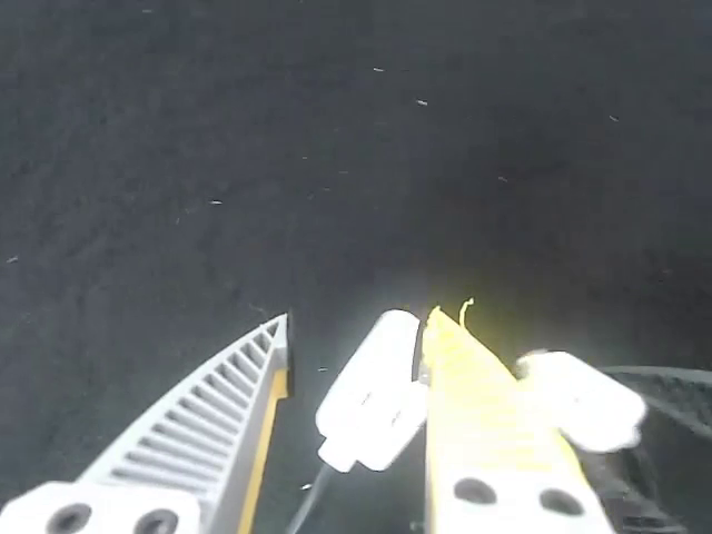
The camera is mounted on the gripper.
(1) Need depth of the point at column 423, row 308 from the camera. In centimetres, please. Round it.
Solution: 20 centimetres
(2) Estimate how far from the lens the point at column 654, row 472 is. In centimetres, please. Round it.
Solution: 19 centimetres
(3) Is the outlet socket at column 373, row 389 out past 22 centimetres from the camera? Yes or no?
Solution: No
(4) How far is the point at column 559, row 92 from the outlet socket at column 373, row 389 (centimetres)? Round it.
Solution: 15 centimetres
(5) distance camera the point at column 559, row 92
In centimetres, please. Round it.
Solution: 22 centimetres
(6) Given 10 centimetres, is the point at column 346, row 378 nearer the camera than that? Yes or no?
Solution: No
